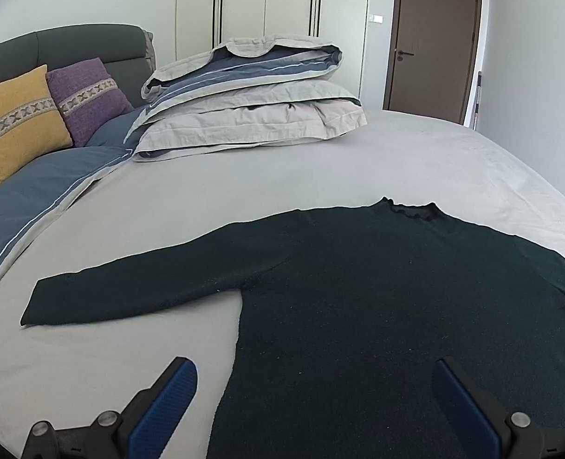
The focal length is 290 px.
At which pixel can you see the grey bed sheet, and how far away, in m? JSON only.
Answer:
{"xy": [405, 163], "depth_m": 0.686}

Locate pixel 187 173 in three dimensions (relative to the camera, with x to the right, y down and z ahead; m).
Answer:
(-0.229, -0.140, 0.654)

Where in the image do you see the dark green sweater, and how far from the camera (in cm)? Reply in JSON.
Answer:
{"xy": [359, 325], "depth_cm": 25.8}

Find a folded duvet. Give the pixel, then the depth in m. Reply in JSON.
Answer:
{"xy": [252, 102], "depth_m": 0.770}

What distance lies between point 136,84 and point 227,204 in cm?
144.3

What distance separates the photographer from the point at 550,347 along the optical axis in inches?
8.02

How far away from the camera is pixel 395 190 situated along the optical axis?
551 millimetres

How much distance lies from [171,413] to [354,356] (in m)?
0.19

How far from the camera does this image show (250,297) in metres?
0.30

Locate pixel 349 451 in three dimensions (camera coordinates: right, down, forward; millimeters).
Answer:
(44, 153, 150)

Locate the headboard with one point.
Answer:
(34, 47)

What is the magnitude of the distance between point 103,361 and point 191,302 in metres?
0.13

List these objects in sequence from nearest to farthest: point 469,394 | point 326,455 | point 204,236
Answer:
point 469,394 → point 326,455 → point 204,236

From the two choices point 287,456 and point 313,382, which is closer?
point 287,456

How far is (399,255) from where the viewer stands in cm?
34.4

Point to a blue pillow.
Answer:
(24, 214)

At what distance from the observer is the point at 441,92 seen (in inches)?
91.38

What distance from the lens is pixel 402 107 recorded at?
2.52 m

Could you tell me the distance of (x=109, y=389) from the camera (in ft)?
0.70

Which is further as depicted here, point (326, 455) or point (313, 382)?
point (313, 382)

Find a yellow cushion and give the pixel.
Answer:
(15, 121)

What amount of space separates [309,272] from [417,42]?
113.10 inches

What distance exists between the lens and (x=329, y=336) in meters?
0.25
